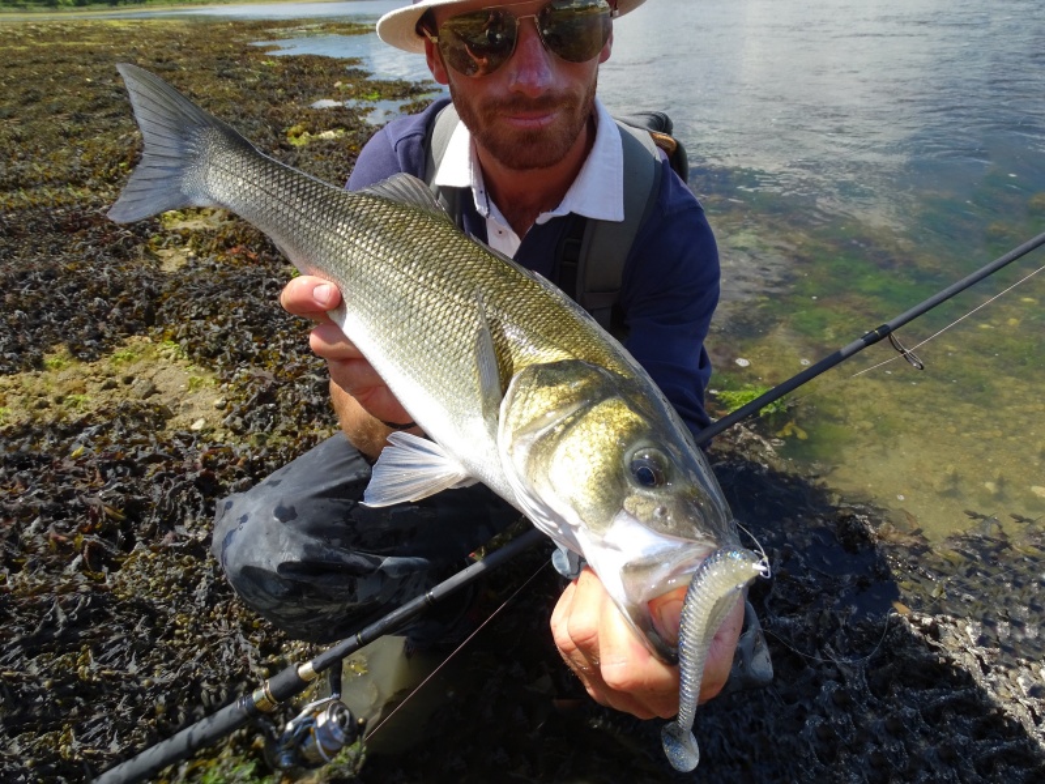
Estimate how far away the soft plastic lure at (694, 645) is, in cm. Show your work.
Endpoints: (746, 548), (668, 760)
True size ≈ 8.6 cm
Size in pixels = √((746 - 668)² + (760 - 548)²) = 226 px
Focal length ≈ 820 px
Distance from the camera = focal length × true size / size in pixels = 820 × 8.6 / 226 = 31.2 cm
